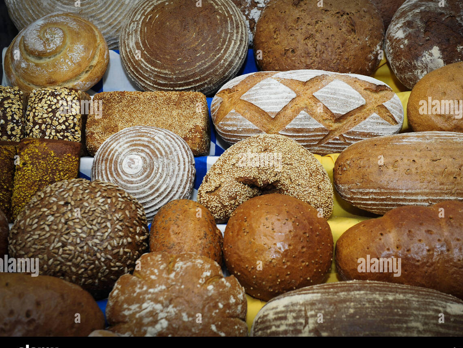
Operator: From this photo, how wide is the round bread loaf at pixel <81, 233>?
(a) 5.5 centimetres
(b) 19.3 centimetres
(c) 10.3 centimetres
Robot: (b) 19.3 centimetres
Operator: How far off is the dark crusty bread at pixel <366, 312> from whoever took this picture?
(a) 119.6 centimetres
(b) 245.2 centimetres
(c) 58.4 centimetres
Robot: (c) 58.4 centimetres
